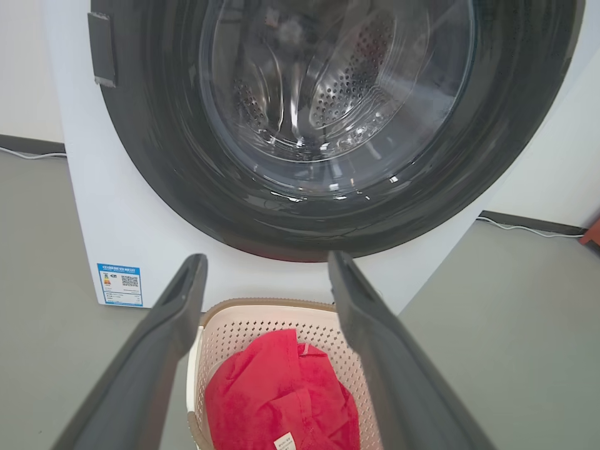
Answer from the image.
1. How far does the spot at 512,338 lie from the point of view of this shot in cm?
81.4 centimetres.
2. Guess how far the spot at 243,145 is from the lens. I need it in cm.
39.6 centimetres.
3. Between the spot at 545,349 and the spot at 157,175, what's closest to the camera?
The spot at 157,175.
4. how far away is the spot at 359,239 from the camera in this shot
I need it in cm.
45.8 centimetres.
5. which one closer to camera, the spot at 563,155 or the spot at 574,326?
The spot at 574,326.
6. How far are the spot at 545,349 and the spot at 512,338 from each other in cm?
8.9 centimetres.
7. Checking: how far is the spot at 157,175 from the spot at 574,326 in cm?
117.4 centimetres.
